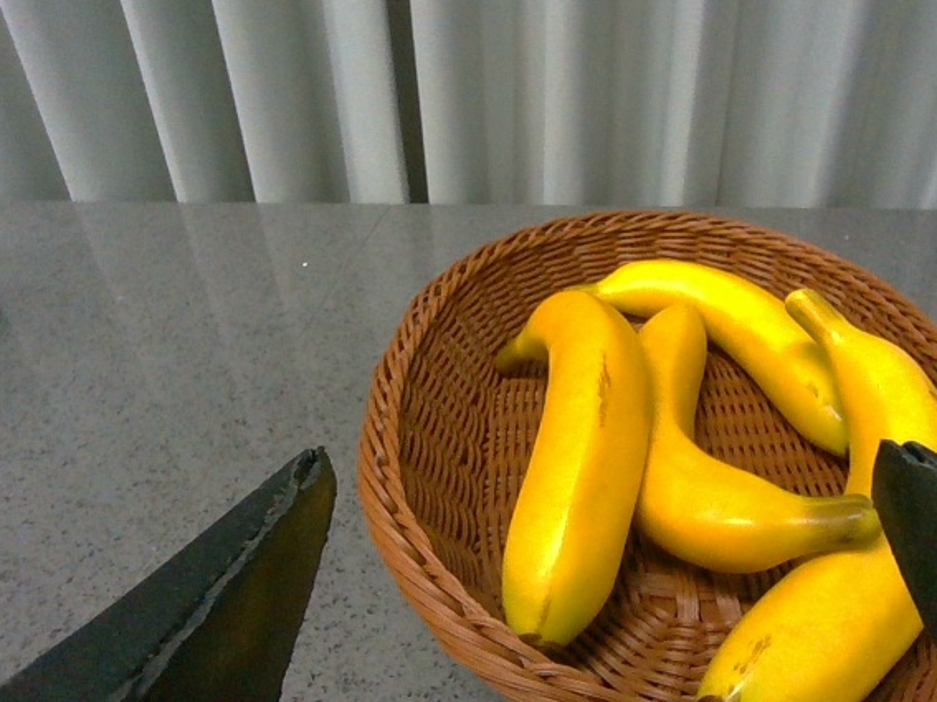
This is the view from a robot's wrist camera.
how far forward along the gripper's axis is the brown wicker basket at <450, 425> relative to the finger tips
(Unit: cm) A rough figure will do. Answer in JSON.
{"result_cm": 17}
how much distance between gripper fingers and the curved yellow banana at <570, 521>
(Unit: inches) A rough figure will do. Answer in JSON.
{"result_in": 5}
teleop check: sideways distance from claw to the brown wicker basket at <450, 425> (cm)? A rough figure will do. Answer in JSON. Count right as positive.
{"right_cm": -5}
